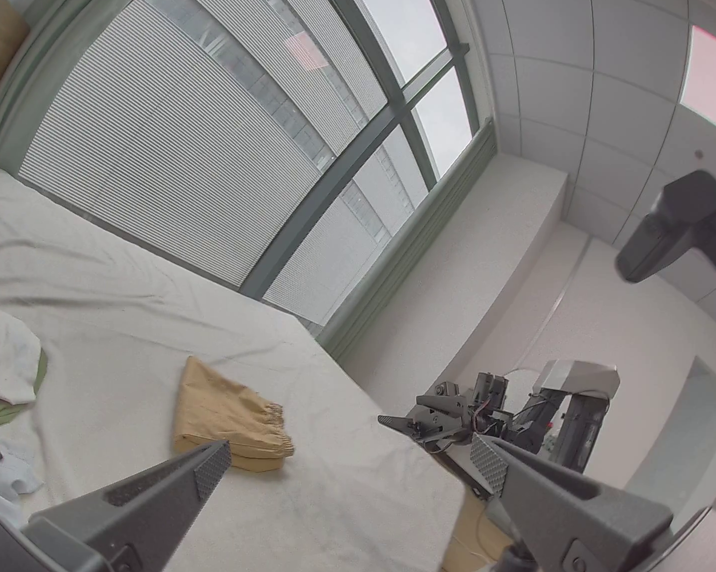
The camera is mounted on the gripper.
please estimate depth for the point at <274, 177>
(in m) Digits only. 1.36
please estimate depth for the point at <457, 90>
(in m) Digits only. 1.92
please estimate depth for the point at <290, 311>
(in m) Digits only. 1.80
